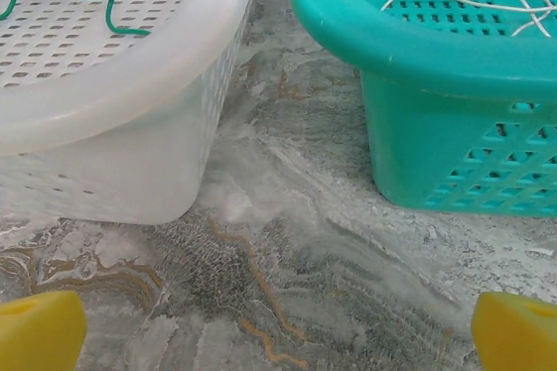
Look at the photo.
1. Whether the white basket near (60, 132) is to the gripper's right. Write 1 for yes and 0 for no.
0
